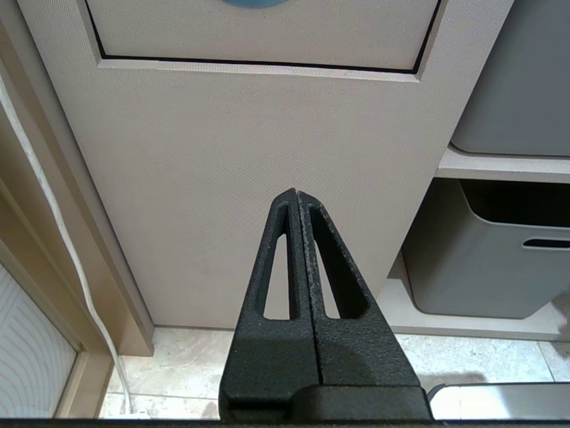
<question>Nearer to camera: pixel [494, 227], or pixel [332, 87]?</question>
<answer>Pixel [332, 87].</answer>
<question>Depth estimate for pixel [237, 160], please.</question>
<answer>0.448 metres.</answer>
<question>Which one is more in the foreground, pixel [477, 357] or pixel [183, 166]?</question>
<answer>Pixel [183, 166].</answer>
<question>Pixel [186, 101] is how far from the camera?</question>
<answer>0.387 metres.</answer>
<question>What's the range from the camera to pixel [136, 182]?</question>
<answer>0.469 metres.</answer>
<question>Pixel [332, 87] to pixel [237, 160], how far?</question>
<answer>0.135 metres.</answer>
